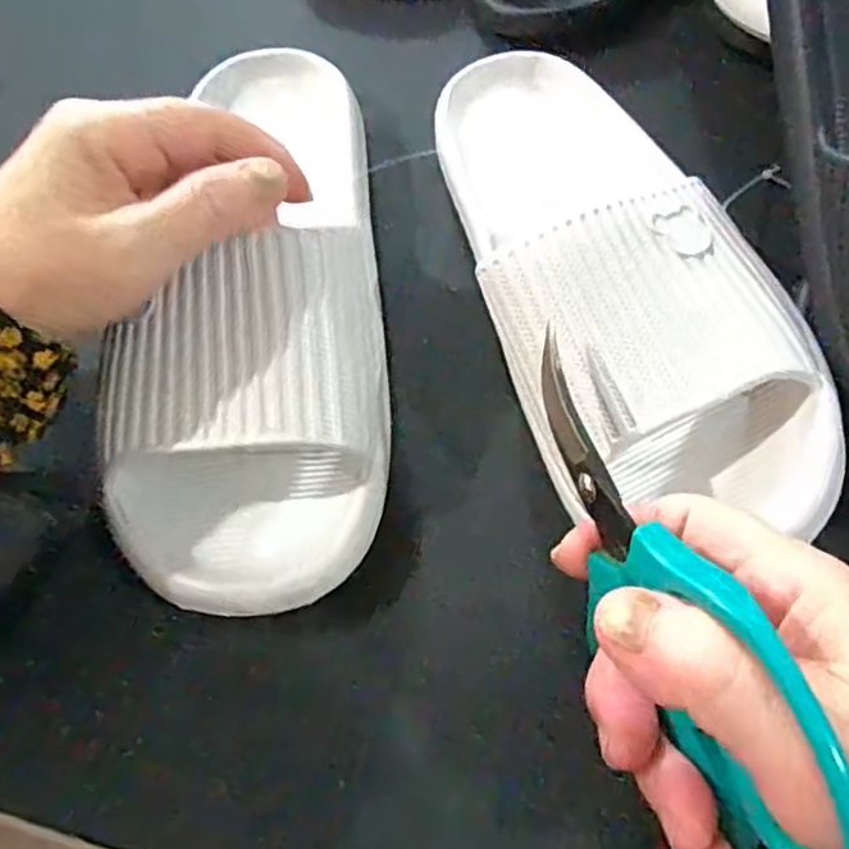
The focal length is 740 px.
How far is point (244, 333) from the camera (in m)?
0.248
